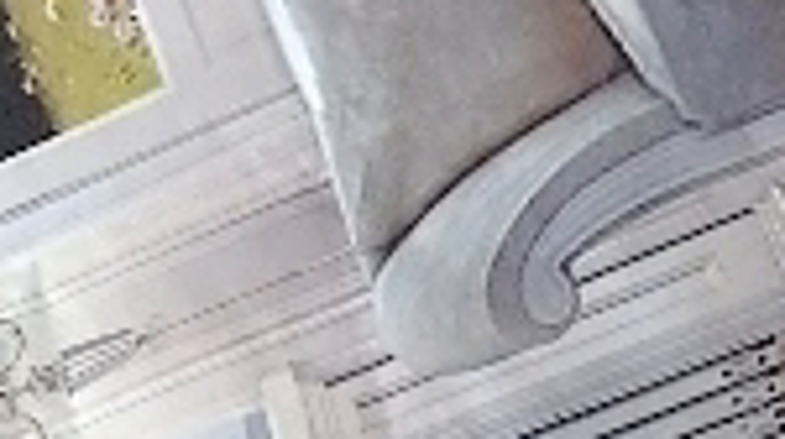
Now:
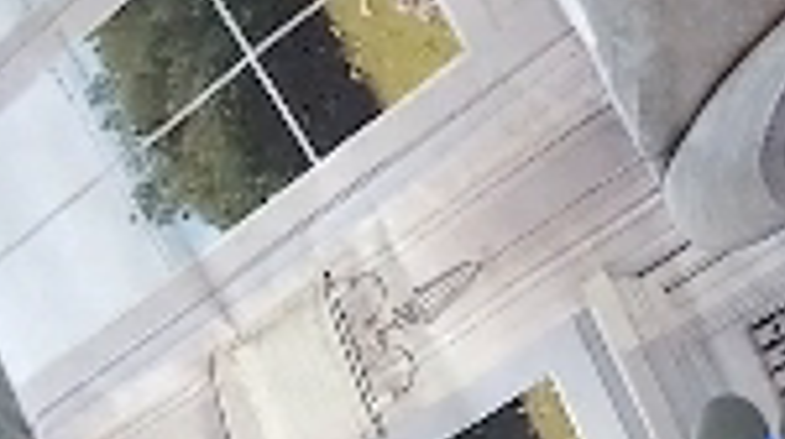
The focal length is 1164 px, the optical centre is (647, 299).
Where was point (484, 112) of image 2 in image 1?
[178, 161]
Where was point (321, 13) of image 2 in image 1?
out of view
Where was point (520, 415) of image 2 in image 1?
out of view
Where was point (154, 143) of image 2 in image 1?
out of view
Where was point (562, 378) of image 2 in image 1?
out of view
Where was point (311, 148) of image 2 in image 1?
out of view
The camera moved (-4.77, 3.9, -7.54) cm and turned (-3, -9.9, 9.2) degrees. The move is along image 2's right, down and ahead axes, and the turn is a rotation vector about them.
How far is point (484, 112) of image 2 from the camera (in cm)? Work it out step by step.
Match in image 1: (178, 161)
Lens distortion: small, but non-square pixels can throw off triangulation
Depth: about 72.9 cm
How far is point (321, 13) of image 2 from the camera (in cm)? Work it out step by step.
Match in image 1: out of view, so can't triangulate
Depth: about 74.0 cm
